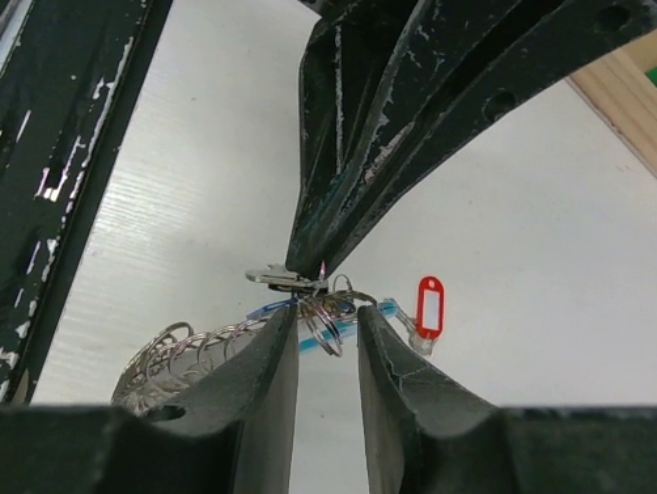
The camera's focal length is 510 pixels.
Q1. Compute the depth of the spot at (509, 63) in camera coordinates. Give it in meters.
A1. 0.129m

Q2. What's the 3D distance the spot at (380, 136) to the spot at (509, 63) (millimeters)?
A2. 38mm

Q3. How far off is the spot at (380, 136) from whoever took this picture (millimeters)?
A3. 143mm

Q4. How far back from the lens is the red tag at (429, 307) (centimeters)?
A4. 38.7cm

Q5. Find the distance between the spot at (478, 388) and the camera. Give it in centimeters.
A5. 39.3cm

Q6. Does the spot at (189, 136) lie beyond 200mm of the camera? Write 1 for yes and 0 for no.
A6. 1

